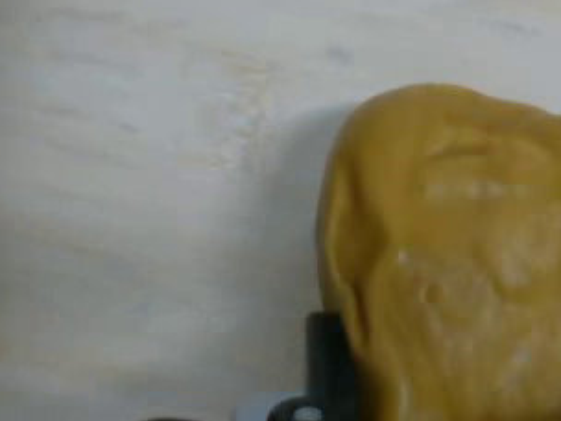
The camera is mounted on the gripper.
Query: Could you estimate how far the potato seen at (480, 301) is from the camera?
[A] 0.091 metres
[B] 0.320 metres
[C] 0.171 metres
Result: C
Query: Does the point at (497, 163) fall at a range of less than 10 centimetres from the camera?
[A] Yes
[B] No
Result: B
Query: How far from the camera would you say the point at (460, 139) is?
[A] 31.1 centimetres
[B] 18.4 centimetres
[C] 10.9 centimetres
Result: B
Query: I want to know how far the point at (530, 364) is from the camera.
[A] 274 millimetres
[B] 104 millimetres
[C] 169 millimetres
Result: C
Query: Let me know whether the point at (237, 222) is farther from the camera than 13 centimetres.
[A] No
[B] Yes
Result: B
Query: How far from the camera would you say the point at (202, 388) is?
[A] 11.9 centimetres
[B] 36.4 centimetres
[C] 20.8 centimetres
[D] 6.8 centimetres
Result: C
